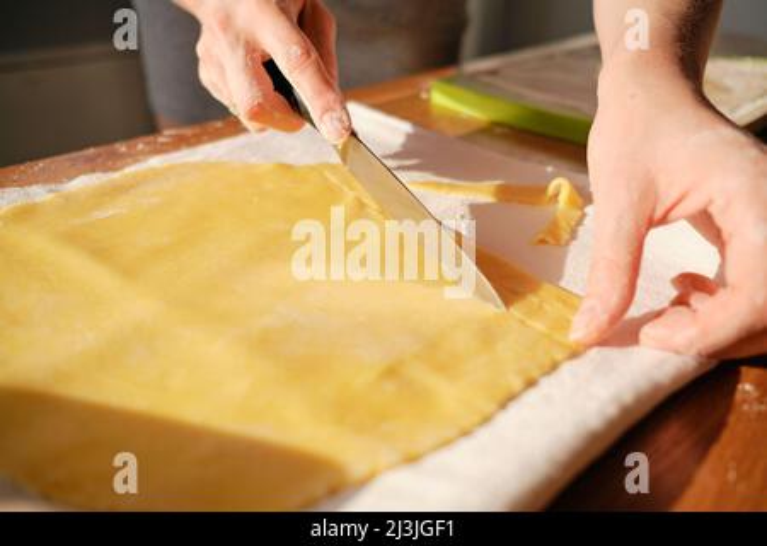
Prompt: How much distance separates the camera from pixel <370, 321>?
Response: 0.601m

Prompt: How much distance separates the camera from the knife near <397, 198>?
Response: 0.674m

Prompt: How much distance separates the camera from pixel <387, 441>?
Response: 0.530m

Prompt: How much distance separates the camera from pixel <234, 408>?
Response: 0.542m

